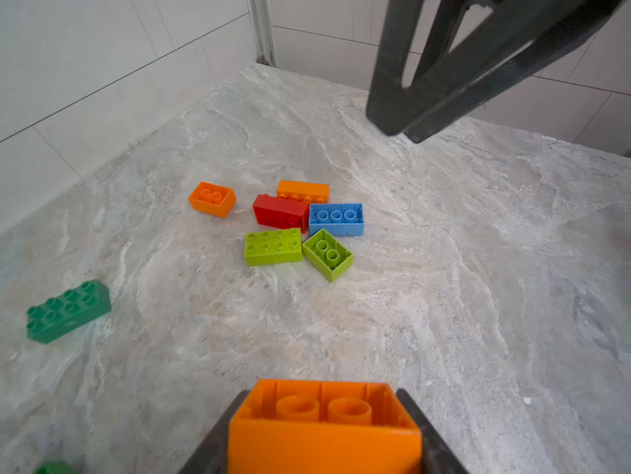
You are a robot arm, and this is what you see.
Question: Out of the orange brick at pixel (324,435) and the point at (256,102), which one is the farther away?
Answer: the point at (256,102)

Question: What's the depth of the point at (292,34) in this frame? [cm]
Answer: 57.7 centimeters

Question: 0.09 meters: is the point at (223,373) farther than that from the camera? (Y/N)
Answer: Y

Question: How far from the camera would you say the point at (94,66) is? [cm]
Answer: 40.2 centimeters

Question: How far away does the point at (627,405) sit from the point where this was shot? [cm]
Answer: 19.8 centimeters

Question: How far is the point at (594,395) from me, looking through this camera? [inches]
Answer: 8.0 inches

